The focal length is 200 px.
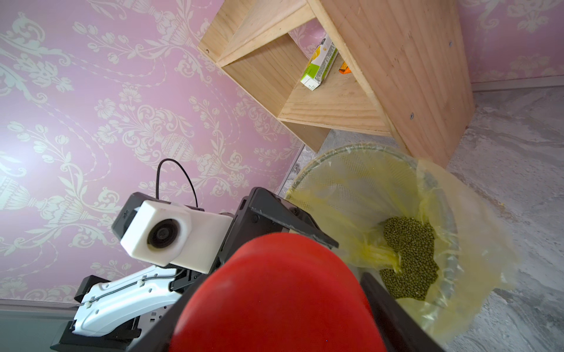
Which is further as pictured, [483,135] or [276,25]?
[483,135]

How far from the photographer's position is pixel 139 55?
545 mm

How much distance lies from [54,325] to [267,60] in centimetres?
90.8

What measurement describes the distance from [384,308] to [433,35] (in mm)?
366

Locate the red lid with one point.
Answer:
[274,289]

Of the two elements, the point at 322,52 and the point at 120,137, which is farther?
the point at 120,137

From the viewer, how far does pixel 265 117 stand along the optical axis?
0.786m

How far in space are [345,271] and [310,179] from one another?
0.267 m

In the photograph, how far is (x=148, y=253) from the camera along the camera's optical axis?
0.439 ft

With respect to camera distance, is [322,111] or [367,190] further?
[322,111]

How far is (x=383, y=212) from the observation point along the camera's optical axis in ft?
1.376

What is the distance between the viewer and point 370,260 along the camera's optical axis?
411mm

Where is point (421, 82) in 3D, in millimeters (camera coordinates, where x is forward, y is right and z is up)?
(300, 212, 128)

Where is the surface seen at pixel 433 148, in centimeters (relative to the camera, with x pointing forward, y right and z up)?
(37.7, 28.7, 4.3)

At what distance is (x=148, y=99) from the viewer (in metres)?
0.577

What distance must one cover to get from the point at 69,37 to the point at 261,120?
1.765 ft

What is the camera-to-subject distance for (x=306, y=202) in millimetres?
349

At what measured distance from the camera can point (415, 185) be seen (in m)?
0.220
